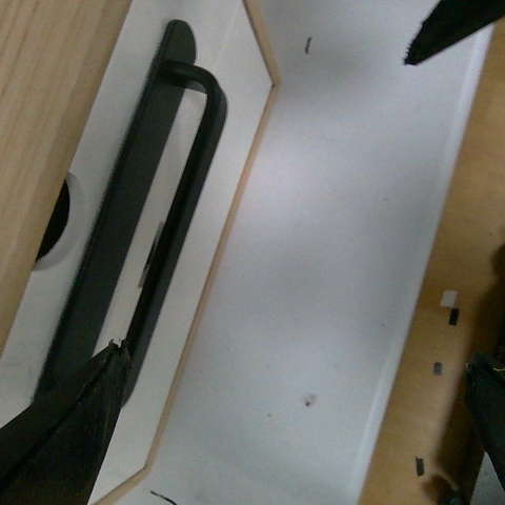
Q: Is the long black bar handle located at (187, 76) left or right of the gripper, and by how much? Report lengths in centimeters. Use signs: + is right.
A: -3.8
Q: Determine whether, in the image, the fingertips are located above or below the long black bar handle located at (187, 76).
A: below
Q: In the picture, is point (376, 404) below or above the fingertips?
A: below
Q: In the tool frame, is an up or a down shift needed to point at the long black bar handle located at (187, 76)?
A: up
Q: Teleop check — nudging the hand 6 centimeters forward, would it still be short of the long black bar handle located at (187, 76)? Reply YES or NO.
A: YES
